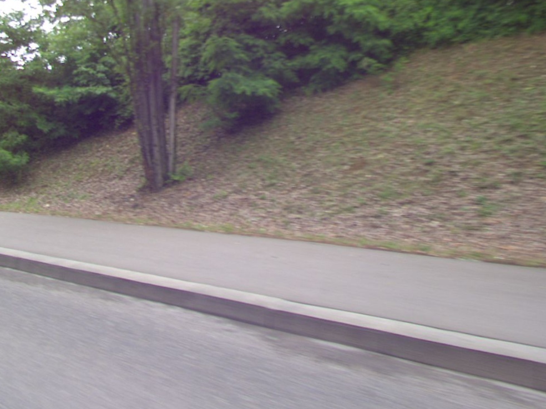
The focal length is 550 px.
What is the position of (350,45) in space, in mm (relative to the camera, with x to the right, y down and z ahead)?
(2092, -4196, 15115)

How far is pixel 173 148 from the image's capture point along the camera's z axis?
13.1 m

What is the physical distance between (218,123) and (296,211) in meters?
4.35

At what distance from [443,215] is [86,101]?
12.6 m

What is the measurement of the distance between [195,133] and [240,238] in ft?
23.7

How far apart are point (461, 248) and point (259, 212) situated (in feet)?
12.9

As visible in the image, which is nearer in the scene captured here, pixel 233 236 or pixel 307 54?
pixel 233 236

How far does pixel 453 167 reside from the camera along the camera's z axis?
10.3 meters

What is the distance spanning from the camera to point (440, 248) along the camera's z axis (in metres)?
7.93

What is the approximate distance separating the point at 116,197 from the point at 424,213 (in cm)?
716

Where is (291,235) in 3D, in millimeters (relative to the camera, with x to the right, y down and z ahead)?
(258, 465, 8795)

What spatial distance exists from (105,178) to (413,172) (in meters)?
8.54

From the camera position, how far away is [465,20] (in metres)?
14.0

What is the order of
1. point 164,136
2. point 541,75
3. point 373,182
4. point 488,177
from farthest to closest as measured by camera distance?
point 164,136
point 541,75
point 373,182
point 488,177

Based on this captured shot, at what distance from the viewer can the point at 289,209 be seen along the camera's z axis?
1055cm

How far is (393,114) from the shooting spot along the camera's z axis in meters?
12.5

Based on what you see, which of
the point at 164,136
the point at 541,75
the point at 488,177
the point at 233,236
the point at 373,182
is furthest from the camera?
the point at 164,136

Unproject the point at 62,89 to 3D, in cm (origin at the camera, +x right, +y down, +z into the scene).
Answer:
(-677, -358, 1693)

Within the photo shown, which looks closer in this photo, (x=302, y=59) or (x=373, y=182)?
(x=373, y=182)

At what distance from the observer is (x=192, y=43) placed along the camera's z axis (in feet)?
53.3

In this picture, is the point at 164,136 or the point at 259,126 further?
the point at 259,126

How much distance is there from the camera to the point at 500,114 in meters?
11.2

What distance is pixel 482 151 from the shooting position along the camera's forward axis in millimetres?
10449
